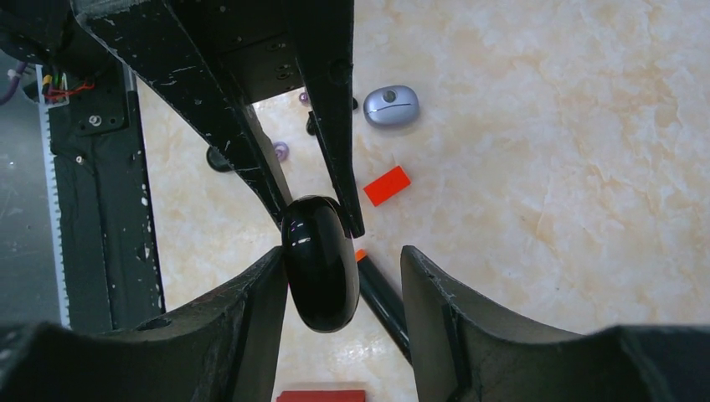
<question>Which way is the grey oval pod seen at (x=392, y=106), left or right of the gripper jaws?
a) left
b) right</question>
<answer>b</answer>
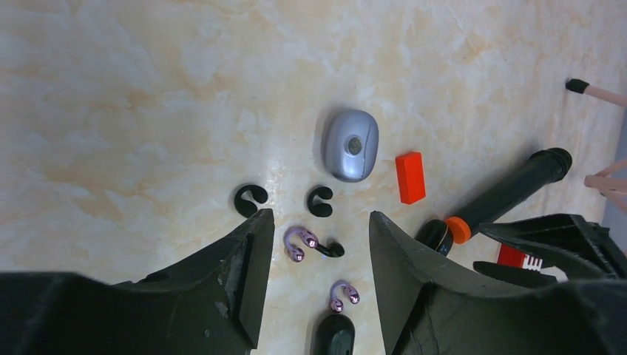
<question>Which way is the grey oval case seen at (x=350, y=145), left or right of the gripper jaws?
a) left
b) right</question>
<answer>b</answer>
